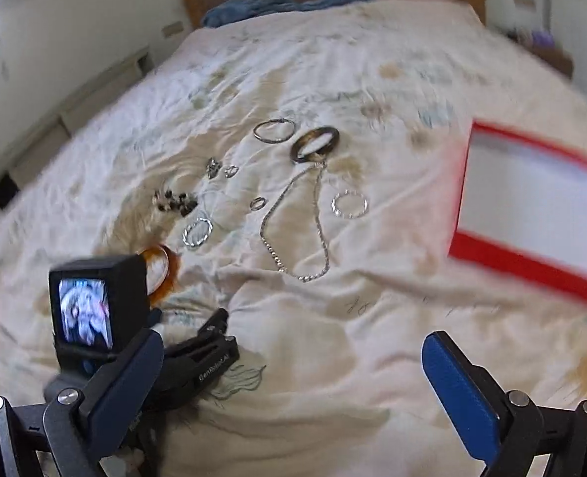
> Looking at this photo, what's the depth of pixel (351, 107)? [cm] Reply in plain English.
In this image, the depth of pixel (351, 107) is roughly 46.4cm.
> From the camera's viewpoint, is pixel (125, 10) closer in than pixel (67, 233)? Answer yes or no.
no
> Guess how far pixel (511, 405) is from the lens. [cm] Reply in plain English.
The camera is separated from pixel (511, 405) by 5.9cm.
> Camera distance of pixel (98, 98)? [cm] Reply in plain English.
Measured from the camera, pixel (98, 98) is 147.8cm away.
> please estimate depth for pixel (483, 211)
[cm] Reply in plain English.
Pixel (483, 211) has a depth from the camera of 28.1cm.
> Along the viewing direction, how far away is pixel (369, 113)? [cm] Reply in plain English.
The z-distance from the camera to pixel (369, 113) is 44.7cm.
